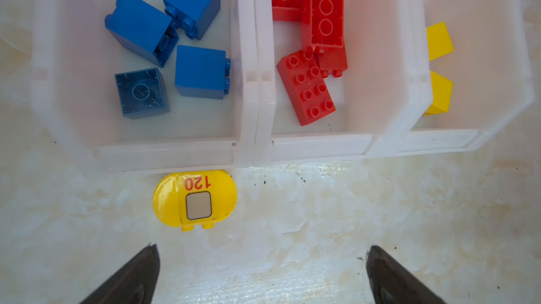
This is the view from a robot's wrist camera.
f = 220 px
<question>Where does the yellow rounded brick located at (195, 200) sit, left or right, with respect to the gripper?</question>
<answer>left</answer>
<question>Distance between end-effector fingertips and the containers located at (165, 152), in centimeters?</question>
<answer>roughly 10.0 cm</answer>
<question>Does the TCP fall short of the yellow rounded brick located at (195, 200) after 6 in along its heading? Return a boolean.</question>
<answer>false</answer>
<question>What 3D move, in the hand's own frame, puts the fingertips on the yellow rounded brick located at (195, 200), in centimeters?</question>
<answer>5.1 cm to the left, then 3.1 cm down, then 6.7 cm forward</answer>
